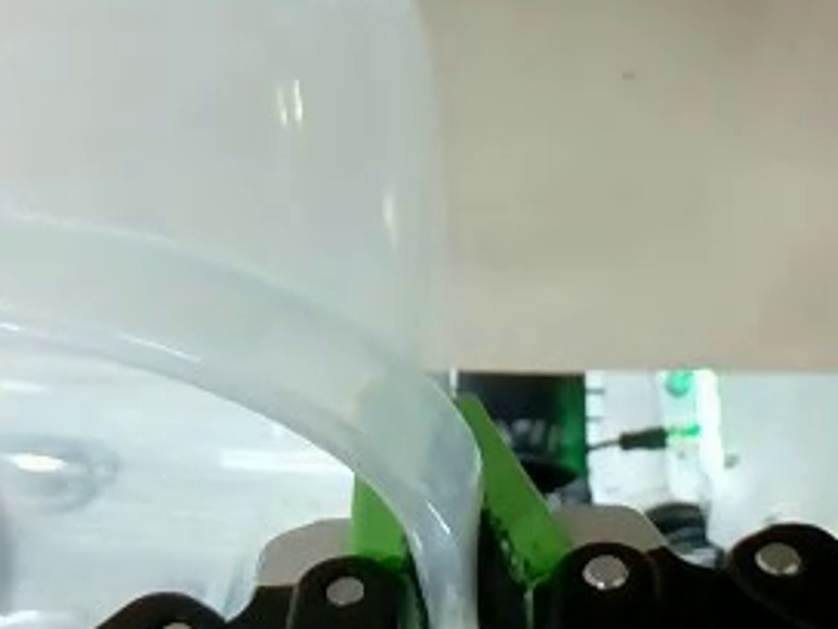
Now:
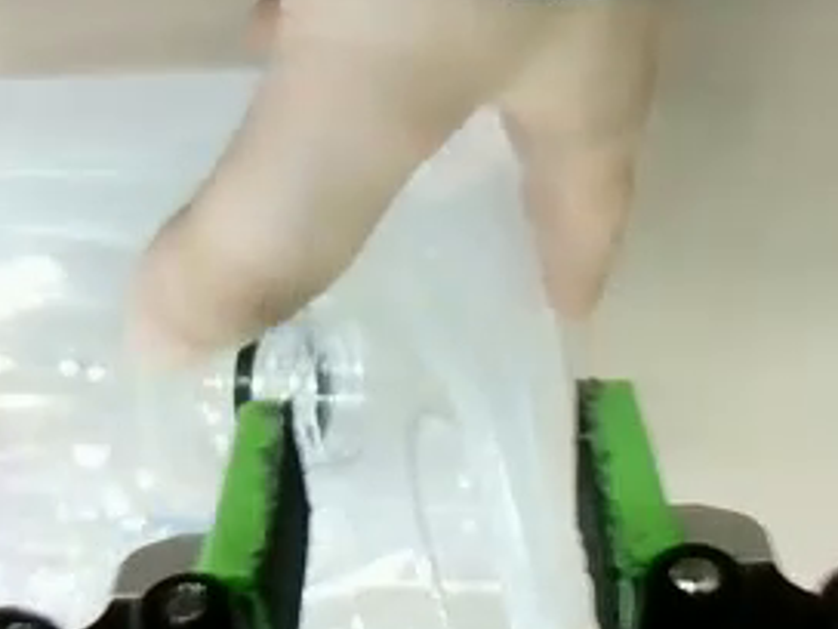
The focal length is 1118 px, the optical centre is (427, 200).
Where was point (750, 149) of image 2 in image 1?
out of view
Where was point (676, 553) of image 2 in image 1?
on the gripper
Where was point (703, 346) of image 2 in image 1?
out of view
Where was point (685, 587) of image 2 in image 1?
on the gripper
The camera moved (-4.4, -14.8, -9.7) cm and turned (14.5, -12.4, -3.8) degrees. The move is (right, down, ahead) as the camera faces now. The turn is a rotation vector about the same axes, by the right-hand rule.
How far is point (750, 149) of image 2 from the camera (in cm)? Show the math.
In image 1: out of view, so can't triangulate
Depth by eye ≈ 32.1 cm
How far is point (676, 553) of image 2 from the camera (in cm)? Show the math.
In image 1: it moves with the camera, so can't triangulate
Depth by eye ≈ 11.7 cm
